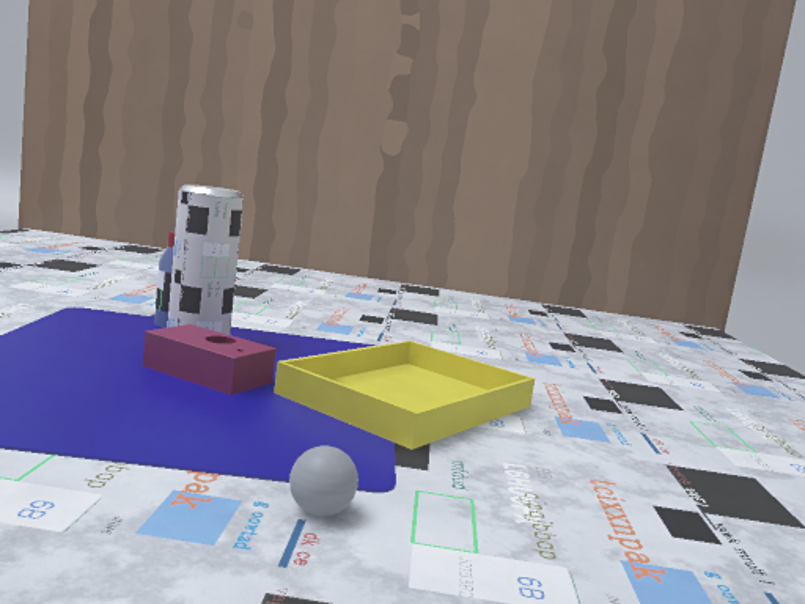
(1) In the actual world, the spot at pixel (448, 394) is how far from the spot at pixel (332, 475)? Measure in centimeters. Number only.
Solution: 24
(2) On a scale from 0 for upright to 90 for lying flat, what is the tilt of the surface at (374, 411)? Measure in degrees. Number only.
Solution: 0
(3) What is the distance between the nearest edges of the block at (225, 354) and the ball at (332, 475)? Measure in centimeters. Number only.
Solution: 16
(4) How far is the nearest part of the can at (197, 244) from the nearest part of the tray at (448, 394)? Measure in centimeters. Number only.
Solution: 11
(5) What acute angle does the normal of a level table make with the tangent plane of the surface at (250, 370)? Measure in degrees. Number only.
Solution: 0
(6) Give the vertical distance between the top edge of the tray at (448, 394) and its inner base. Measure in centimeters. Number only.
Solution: 2
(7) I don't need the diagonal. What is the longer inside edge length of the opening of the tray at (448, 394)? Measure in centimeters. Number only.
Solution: 15
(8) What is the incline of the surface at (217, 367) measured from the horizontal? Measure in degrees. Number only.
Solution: 90
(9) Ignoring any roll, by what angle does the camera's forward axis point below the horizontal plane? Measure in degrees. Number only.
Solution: 10
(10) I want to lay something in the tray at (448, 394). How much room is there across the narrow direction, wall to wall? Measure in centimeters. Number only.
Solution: 12
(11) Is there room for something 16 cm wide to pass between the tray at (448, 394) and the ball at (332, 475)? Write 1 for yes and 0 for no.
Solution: 0
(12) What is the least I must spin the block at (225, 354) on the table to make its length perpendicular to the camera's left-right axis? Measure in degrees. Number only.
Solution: 63
